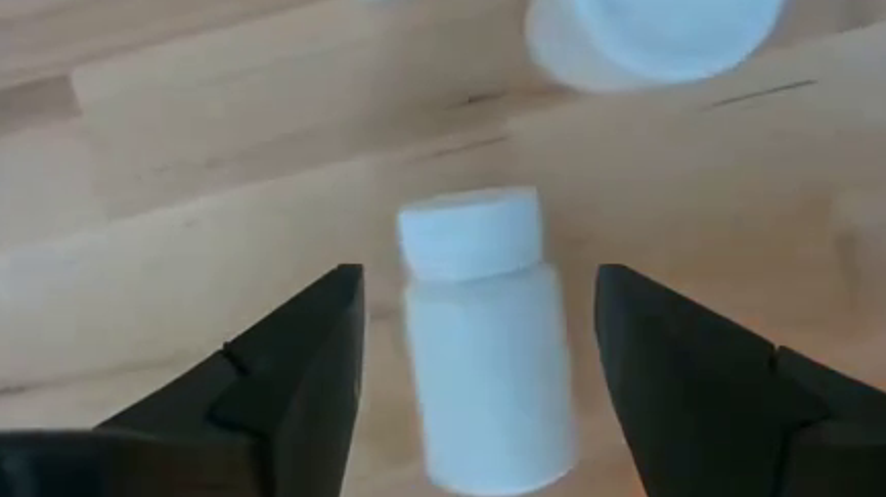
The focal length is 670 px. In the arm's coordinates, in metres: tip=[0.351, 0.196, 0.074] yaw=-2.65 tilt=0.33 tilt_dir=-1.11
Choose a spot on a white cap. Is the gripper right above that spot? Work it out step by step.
White cap: pixel (469, 232)
Spot straight below the gripper: (472, 264)
Gap right in the picture ≈ -0.001 m
Gap up in the picture ≈ 0.007 m
Picture right, in the arm's axes = (cos(yaw), sin(yaw)) = (cos(-2.65), sin(-2.65)) = (-0.882, -0.472)
Picture up, in the arm's axes = (-sin(yaw), cos(yaw)) = (0.472, -0.882)
Move = gap right · picture right + gap up · picture up = -0.001 · (-0.882, -0.472) + 0.007 · (0.472, -0.882) = (0.004, -0.006) m
Goal = tip + move = (0.351, 0.196) + (0.004, -0.006) = (0.355, 0.190) m
Length of the move = √(0.004² + (-0.006)²) = 0.007 m
Lined up (within 0.02 m)? 0.007 < 0.02, so yes
